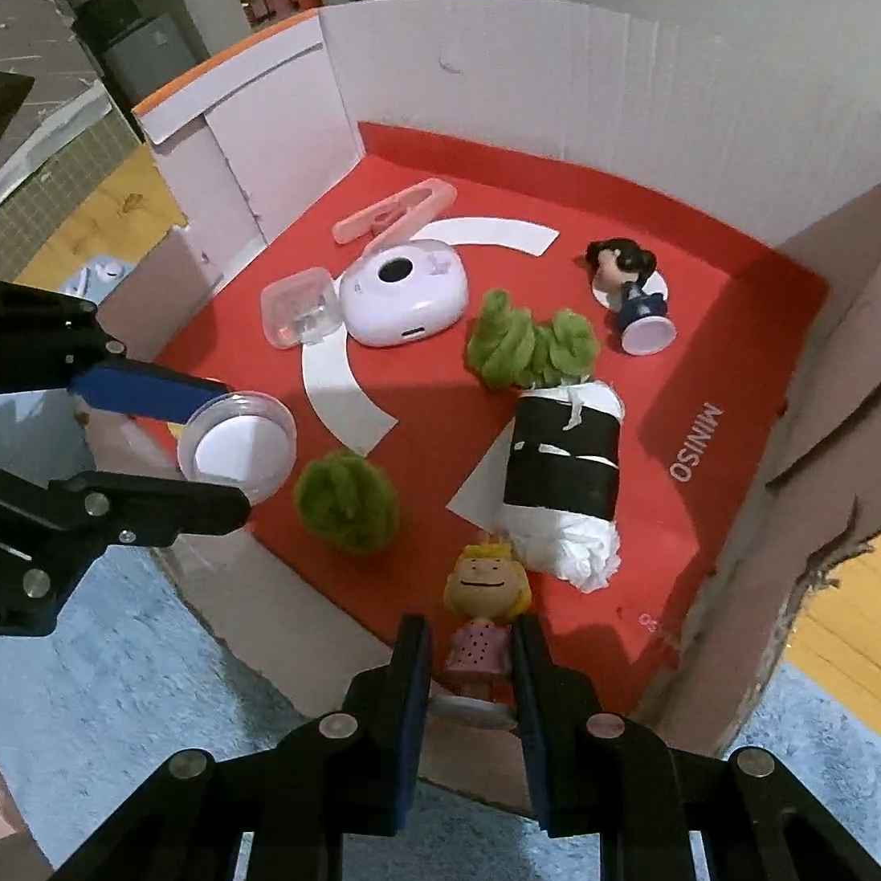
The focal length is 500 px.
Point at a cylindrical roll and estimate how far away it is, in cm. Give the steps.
Location: (564, 482)
Edge pixels: (503, 484), (619, 487)
Span in the image = sqrt((619 - 503)^2 + (487 - 484)^2) = 116 px
Actual span ≈ 3.4 cm
Depth = focal length * actual span / span in the image = 500 * 3.4 / 116 = 14.7 cm
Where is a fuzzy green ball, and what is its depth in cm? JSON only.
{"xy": [346, 502], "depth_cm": 13.7}
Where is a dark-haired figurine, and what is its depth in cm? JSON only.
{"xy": [626, 293], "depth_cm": 16.4}
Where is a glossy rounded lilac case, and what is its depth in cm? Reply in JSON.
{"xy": [407, 301], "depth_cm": 17.3}
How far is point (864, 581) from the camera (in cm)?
13.5
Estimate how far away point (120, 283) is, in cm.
18.0
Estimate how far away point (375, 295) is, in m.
0.174
